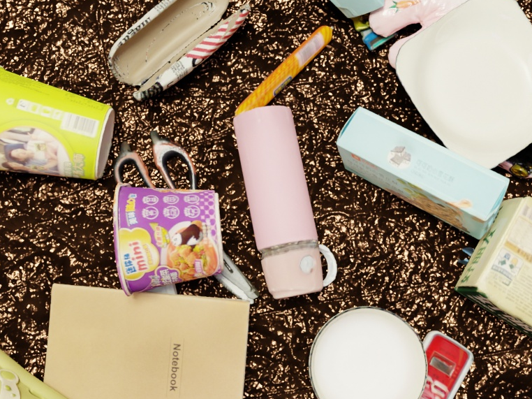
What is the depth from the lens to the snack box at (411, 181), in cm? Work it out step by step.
Edge pixels: (340, 132), (497, 211)
True span parallel to the image plane ≈ 18.3 cm
Span in the image = √((497 − 340)² + (211 − 132)²) = 176 px
Focal length ≈ 640 px
Depth = focal length × true span ÷ span in the image = 640 × 18.3 ÷ 176 = 66.5 cm
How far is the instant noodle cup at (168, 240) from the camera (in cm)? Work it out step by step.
Edge pixels: (128, 185), (128, 296)
True span parallel to the image plane ≈ 10.9 cm
Span in the image = 296 − 185 = 111 px
Depth = focal length × true span ÷ span in the image = 640 × 10.9 ÷ 111 = 62.8 cm
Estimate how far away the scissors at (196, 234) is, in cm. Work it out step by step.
Edge pixels: (122, 143), (253, 301)
True span parallel to the image plane ≈ 22.3 cm
Span in the image = √((253 − 122)² + (301 − 143)²) = 205 px
Depth = focal length × true span ÷ span in the image = 640 × 22.3 ÷ 205 = 69.6 cm
